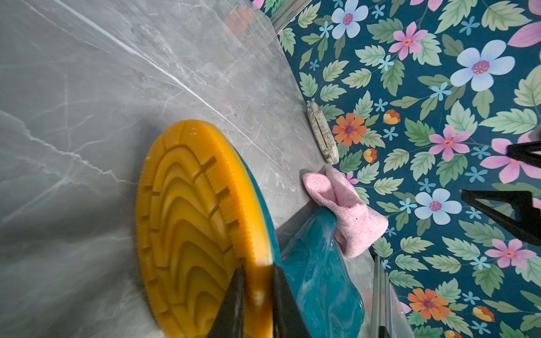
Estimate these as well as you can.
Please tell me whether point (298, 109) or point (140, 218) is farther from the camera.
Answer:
point (298, 109)
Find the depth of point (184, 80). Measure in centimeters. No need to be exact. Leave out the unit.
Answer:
21
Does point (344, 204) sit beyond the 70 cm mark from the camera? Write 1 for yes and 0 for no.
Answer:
0
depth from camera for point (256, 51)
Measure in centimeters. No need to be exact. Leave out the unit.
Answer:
40
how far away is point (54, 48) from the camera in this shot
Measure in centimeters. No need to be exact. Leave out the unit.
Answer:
13
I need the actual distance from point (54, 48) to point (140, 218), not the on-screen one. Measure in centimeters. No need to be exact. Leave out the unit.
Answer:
12
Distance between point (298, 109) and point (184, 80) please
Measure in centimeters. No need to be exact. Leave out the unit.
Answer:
34
